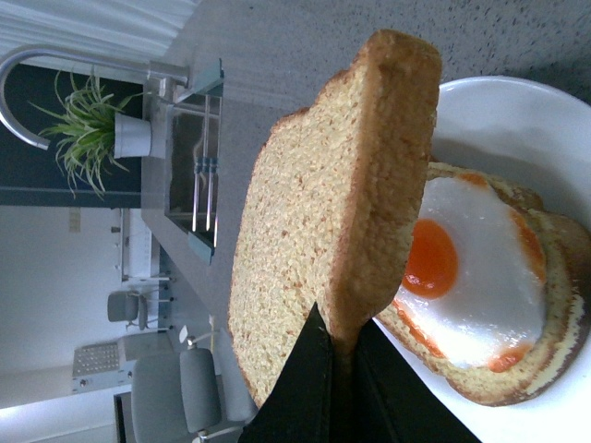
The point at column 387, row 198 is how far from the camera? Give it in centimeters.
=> Close to 7.9 cm.
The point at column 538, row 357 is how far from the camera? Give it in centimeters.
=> Close to 13.9 cm.
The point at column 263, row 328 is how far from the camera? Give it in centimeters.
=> Close to 14.2 cm.
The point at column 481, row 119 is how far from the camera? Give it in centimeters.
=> Close to 17.3 cm.
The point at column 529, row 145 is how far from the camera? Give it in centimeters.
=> Close to 15.8 cm.
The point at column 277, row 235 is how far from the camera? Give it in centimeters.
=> Close to 14.2 cm.
